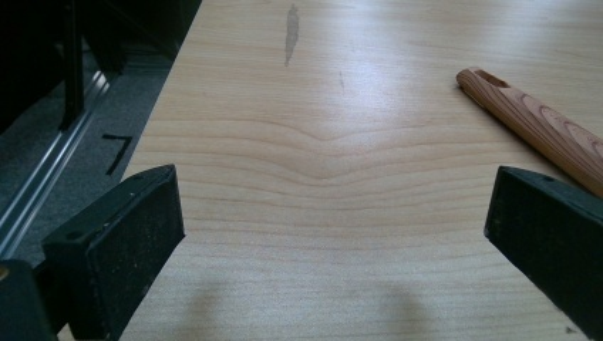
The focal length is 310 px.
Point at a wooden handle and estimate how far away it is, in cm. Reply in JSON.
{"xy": [541, 128], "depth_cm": 15.7}
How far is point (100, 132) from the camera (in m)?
1.097
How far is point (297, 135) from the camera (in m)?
0.162
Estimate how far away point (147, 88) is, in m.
1.266
